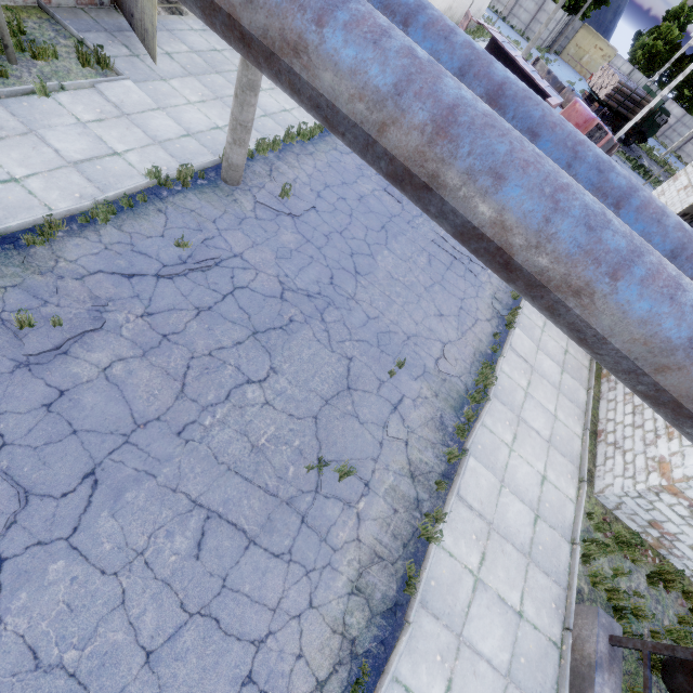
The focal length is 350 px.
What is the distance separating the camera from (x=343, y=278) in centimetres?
857

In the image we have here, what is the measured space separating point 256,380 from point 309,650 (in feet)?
13.2

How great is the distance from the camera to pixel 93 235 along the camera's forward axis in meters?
6.36

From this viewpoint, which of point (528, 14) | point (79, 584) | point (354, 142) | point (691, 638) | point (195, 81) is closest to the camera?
point (354, 142)

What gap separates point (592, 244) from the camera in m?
1.66

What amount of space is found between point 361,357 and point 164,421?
3.96 m

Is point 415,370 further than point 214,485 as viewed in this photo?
Yes

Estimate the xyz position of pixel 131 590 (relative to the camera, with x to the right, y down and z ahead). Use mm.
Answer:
(-2661, 3022, 4289)

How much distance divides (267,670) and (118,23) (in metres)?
15.3

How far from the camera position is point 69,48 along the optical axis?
8484mm

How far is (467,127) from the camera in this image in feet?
5.43

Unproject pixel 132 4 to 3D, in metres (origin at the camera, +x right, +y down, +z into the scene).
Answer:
(-5.69, -9.09, 9.22)

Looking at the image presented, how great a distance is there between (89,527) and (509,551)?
710cm

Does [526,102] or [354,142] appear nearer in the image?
[354,142]

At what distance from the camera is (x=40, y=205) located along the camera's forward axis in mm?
6223

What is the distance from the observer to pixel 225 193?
8.30 m

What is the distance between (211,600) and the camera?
456 cm

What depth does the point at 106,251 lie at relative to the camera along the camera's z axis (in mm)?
6316

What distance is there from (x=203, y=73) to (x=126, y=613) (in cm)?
1304

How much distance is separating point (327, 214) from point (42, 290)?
6495 mm

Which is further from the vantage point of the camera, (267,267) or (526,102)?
(267,267)

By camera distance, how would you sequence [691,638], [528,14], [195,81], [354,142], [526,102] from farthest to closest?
[528,14] > [195,81] > [691,638] > [526,102] > [354,142]

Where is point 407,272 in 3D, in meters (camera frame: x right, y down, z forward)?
(1.73, -2.10, 9.79)
